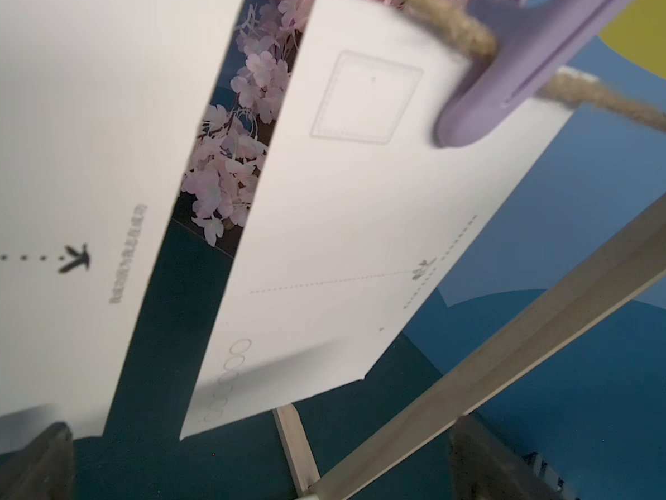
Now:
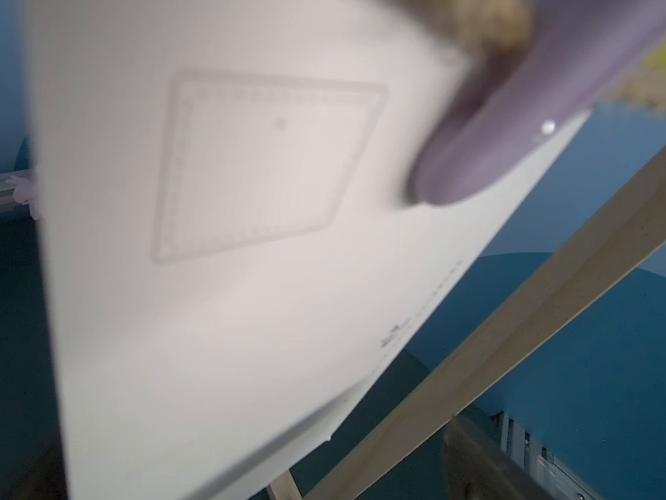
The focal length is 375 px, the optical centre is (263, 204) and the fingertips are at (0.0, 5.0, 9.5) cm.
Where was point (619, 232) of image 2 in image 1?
[641, 246]
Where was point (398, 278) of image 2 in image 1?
[426, 216]
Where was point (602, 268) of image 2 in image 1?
[623, 279]
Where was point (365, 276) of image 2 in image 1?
[401, 202]
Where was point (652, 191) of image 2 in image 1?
out of view
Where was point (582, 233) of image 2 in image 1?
[607, 246]
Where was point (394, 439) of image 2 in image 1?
[415, 426]
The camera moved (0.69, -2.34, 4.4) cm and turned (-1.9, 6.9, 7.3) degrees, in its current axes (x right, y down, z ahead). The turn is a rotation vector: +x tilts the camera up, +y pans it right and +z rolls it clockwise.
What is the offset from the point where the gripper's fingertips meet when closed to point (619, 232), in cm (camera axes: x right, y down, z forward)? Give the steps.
In image 1: (641, 246)
Lens distortion: small
With the camera's turn undone = (641, 246) rotated by (1.9, -6.9, -7.3) degrees = (560, 189)
Shift in x = 560 - 619 = -59 px
Pixels from centre = 560 - 263 = 297 px
Depth = (focal length * move right - pixels from centre * move ahead) / shift = (375 * 0.69 - 297 * 4.4) / (-59) = (258.75 - 1306.8) / (-59) = -1048.05 / (-59) = 17.8 cm
Right of the camera ~ 17.0 cm
Down from the camera ~ 1.2 cm
From the fingertips = (right, down, depth) - fingertips = (17.0, 1.2, 17.8) - (0.0, 5.0, 9.5) = (17.0, -3.8, 8.3) cm
Would closing now pinch that exact spot? no
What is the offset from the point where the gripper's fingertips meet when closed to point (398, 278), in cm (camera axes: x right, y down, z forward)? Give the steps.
In image 1: (426, 216)
Lens distortion: small
With the camera's turn undone = (426, 216) rotated by (1.9, -6.9, -7.3) degrees = (374, 186)
Shift in y = 186 - 278 = -92 px
Pixels from centre = 186 - 204 = -18 px
Depth = (focal length * move down - pixels from centre * move ahead) / shift = (375 * (-2.34) - (-18) * 4.4) / (-92) = (-877.5 - (-79.2)) / (-92) = -798.3 / (-92) = 8.7 cm
Right of the camera = (x - centre x) * depth / focal length = (398 - 263) * 8.7 / 375 = 3.1 cm
Down from the camera = (y - centre y) * depth / focal length = (278 - 204) * 8.7 / 375 = 1.7 cm
From the fingertips = (right, down, depth) - fingertips = (3.1, 1.7, 8.7) - (0.0, 5.0, 9.5) = (3.1, -3.3, -0.8) cm
Would closing now pinch that exact spot? no
